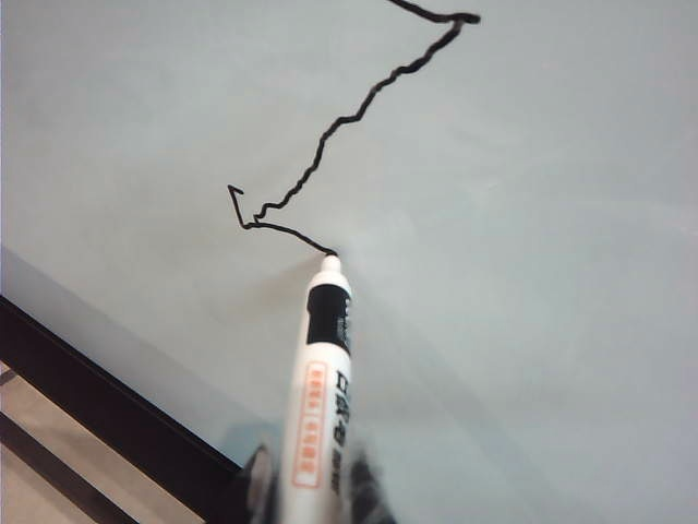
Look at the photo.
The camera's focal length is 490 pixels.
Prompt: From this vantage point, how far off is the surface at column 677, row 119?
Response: 0.11 m

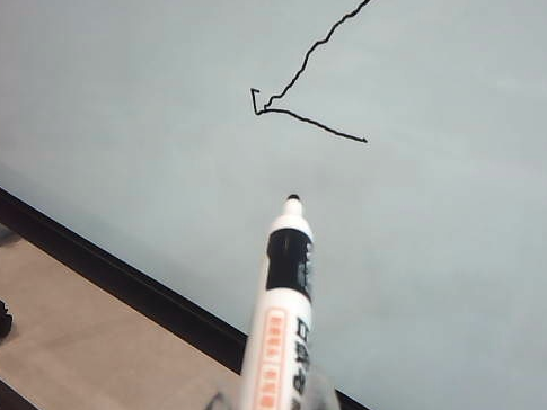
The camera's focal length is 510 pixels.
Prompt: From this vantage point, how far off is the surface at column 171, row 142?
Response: 0.43 m

